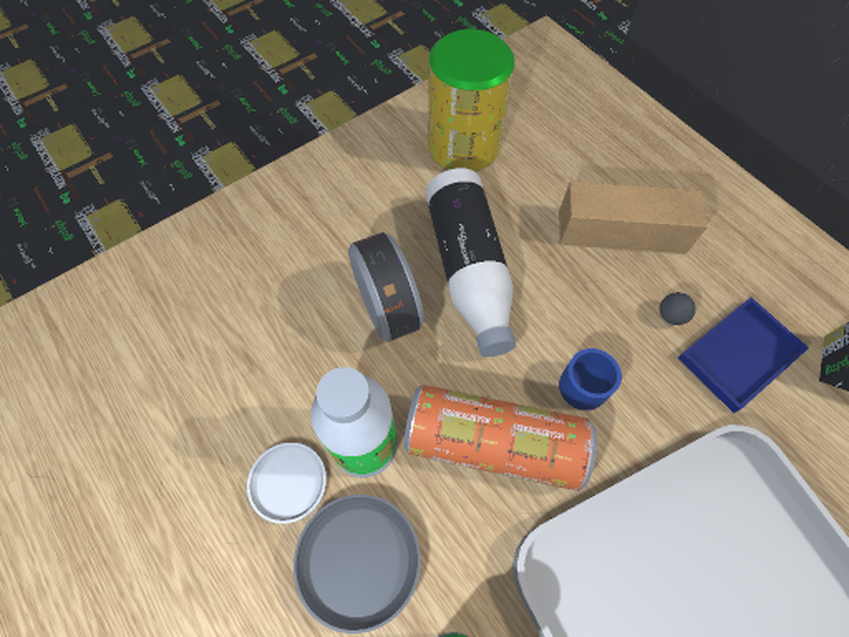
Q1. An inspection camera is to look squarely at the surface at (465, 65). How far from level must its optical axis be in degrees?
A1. Around 90 degrees.

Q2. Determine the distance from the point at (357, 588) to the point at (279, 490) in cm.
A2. Around 9.2 cm.

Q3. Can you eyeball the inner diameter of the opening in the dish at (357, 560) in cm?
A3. Around 8.4 cm.

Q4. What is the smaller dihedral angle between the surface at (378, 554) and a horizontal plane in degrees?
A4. Around 0 degrees.

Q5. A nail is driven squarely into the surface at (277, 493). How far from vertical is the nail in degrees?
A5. Around 0 degrees.

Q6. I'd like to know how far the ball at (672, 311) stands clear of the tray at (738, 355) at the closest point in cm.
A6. Around 1.6 cm.

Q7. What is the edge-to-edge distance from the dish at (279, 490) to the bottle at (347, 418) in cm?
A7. Around 0.9 cm.

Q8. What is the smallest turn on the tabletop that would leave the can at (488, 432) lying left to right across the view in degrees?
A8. Around 12 degrees.

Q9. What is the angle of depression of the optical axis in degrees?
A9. Around 64 degrees.

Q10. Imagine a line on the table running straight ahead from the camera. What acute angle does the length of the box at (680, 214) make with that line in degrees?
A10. Around 85 degrees.

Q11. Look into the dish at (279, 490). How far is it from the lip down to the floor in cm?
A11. Around 0.7 cm.

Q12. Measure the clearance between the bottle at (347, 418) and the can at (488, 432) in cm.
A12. Around 0.7 cm.

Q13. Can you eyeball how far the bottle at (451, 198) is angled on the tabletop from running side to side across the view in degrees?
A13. Around 79 degrees.

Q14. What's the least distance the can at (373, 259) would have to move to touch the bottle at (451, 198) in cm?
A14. Around 3.2 cm.

